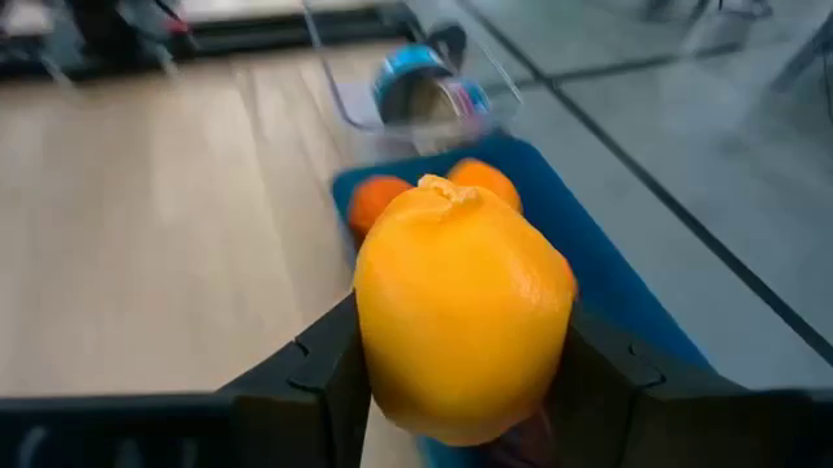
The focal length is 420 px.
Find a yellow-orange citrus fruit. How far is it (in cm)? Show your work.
Location: (473, 173)
Edges: (454, 166), (516, 193)
Size in the image = √((516 − 454)² + (193 − 166)²) = 68 px
Real size ≈ 5.5 cm
Depth = focal length × real size / size in the image = 420 × 5.5 / 68 = 34.0 cm
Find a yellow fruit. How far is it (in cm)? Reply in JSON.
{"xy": [464, 281], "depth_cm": 8.1}
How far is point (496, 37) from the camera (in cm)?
235.9
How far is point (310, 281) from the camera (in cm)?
34.4
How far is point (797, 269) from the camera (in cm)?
150.2
